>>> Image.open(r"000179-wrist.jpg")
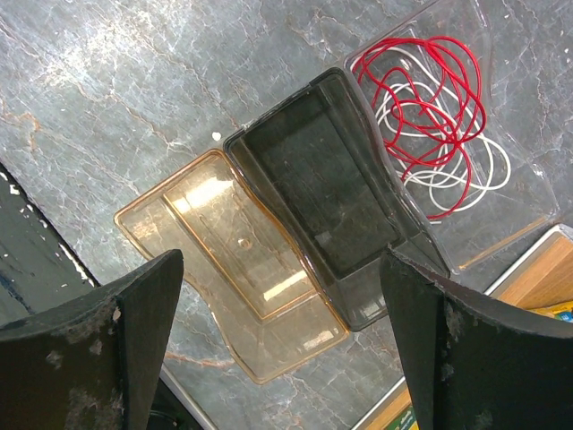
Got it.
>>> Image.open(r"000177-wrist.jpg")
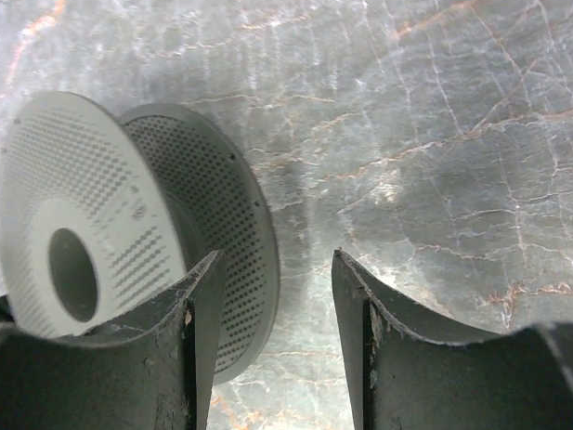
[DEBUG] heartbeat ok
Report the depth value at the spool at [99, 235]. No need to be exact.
About 18 centimetres.
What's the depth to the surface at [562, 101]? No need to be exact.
About 13 centimetres.
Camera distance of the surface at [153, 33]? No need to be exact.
About 23 centimetres.
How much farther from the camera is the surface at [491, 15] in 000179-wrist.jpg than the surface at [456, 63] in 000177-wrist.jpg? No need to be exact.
11 centimetres.
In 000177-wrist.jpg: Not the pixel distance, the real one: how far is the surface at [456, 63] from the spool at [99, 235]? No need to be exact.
About 18 centimetres.
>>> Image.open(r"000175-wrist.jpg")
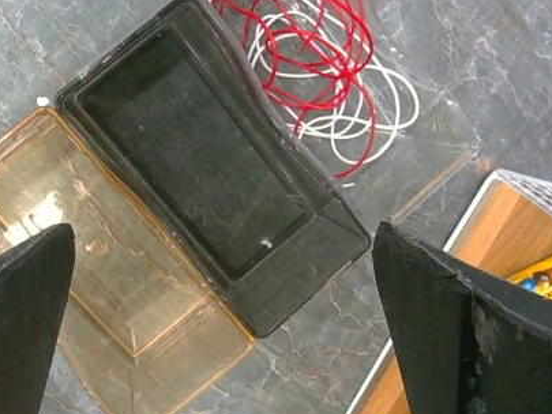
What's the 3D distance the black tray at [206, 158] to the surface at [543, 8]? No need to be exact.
About 25 centimetres.
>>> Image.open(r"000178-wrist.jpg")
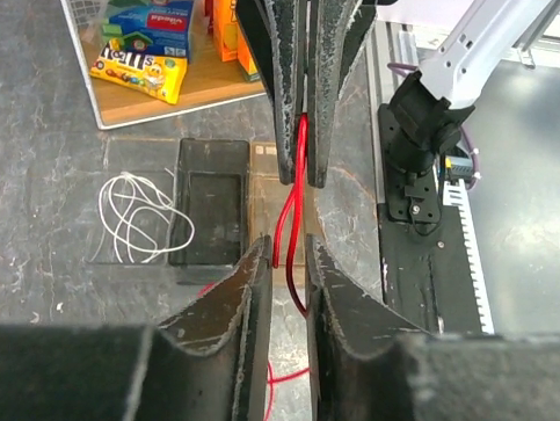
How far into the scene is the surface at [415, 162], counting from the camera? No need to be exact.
About 59 centimetres.
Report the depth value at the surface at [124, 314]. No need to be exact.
About 49 centimetres.
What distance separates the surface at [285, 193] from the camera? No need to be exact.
About 58 centimetres.
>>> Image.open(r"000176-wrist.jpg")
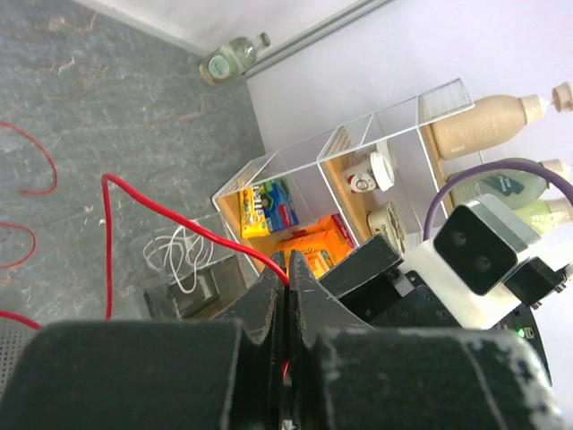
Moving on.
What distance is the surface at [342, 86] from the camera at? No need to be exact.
About 87 centimetres.
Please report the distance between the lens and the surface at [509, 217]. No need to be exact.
About 18 centimetres.
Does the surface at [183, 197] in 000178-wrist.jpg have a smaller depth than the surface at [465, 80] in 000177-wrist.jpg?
No.
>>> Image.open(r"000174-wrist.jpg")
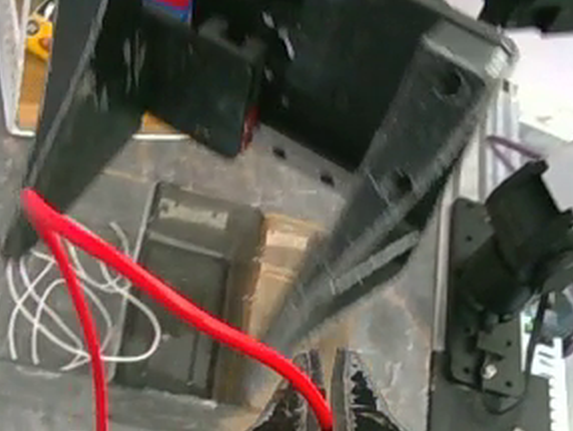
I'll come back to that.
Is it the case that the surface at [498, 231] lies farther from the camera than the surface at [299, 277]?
Yes.
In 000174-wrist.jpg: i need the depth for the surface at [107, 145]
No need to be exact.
About 28 centimetres.
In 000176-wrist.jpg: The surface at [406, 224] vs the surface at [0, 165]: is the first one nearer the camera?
No.
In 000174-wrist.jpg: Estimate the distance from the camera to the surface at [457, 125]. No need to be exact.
About 21 centimetres.
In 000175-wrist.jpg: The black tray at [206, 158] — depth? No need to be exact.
About 32 centimetres.
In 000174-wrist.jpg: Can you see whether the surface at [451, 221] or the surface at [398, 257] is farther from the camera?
The surface at [451, 221].
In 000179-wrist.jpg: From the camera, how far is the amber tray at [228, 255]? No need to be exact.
About 29 centimetres.
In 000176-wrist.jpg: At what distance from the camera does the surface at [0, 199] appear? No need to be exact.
About 39 centimetres.
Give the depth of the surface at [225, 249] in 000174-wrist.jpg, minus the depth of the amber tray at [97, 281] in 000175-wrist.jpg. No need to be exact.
31 centimetres.
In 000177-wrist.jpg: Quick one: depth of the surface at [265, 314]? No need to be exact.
About 21 centimetres.
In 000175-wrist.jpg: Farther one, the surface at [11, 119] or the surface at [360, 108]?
The surface at [360, 108].
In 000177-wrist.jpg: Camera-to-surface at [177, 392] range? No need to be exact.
About 8 centimetres.
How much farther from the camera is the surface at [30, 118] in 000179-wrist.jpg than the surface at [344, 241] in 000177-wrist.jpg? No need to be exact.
7 centimetres.
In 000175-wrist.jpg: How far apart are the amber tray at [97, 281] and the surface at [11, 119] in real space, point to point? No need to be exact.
About 11 centimetres.
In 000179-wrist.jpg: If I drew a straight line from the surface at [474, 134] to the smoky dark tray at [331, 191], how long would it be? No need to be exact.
About 11 centimetres.
